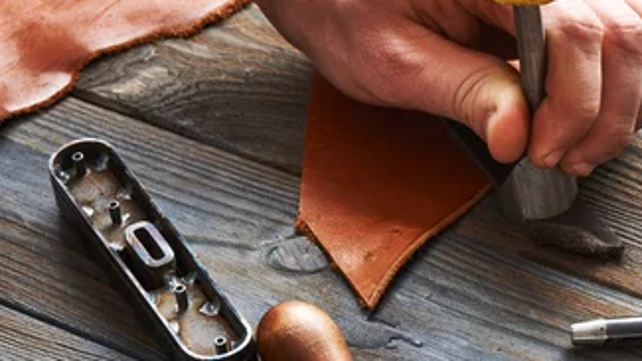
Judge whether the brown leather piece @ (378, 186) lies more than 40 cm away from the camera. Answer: yes
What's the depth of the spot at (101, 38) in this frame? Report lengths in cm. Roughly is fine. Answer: approx. 82 cm
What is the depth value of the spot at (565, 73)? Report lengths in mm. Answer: approx. 709 mm
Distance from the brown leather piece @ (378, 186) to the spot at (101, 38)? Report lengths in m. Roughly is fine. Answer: approx. 0.12 m
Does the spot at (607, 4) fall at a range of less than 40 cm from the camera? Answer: no
